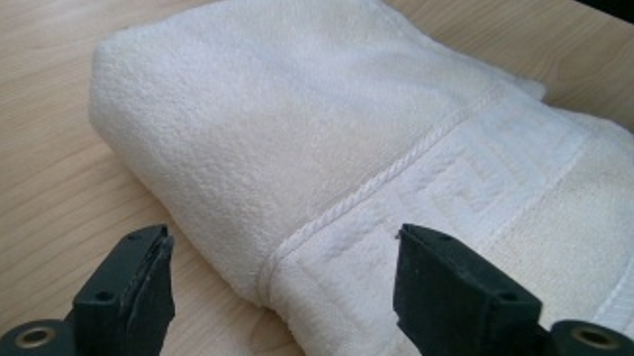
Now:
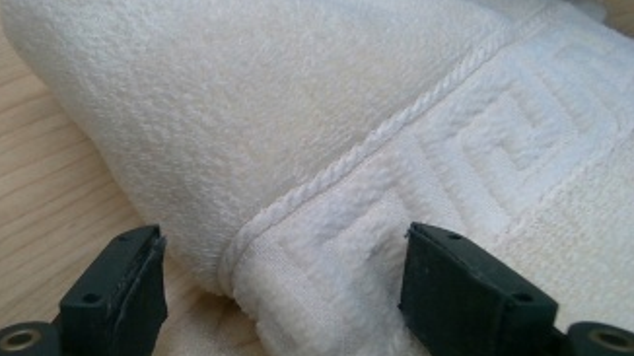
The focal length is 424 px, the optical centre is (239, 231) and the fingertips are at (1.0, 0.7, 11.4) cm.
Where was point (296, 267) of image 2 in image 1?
[310, 278]
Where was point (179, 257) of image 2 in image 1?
[229, 278]
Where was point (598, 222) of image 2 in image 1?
[530, 252]
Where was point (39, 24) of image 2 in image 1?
[121, 116]
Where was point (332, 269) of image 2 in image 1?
[337, 278]
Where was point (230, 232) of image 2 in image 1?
[264, 256]
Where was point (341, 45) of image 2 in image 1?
[337, 128]
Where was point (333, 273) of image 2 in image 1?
[337, 281]
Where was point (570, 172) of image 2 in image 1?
[512, 213]
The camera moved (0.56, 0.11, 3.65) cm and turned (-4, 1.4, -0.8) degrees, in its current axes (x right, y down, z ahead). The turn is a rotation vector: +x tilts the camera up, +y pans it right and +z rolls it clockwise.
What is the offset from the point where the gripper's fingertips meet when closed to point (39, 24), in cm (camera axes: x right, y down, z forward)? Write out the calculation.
In image 1: (121, 116)
Lens distortion: small
With the camera's turn undone = (121, 116) rotated by (4, -1.4, 0.8) degrees = (109, 81)
Shift in x = 109 - 39 = 70 px
Pixels from centre = 109 - 239 = -130 px
Depth = (focal length * move right - pixels from centre * move ahead) / shift = (424 * 0.56 - (-130) * 3.65) / 70 = (237.44 - (-474.5)) / 70 = 711.94 / 70 = 10.2 cm
Right of the camera = (x - centre x) * depth / focal length = (39 - 239) * 10.2 / 424 = -4.8 cm
Down from the camera = (y - centre y) * depth / focal length = (24 - 231) * 10.2 / 424 = -5.0 cm
From the fingertips = (right, down, depth) - fingertips = (-4.8, -5.0, 10.2) - (1.0, 0.7, 11.4) = (-5.8, -5.7, -1.2) cm
Between the fingers? no
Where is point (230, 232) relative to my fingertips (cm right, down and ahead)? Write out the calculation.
In image 1: (264, 256)
Lens distortion: small
With the camera's turn undone = (264, 256) rotated by (4, -1.4, 0.8) degrees = (253, 227)
Shift in x = 253 - 230 = 23 px
Pixels from centre = 253 - 239 = 14 px
Depth = (focal length * move right - pixels from centre * move ahead) / shift = (424 * 0.56 - 14 * 3.65) / 23 = (237.44 - 51.1) / 23 = 186.34 / 23 = 8.1 cm
Right of the camera = (x - centre x) * depth / focal length = (230 - 239) * 8.1 / 424 = -0.2 cm
Down from the camera = (y - centre y) * depth / focal length = (232 - 231) * 8.1 / 424 = 0.0 cm
From the fingertips = (right, down, depth) - fingertips = (-0.2, 0.0, 8.1) - (1.0, 0.7, 11.4) = (-1.2, -0.7, -3.3) cm
Between the fingers? maybe
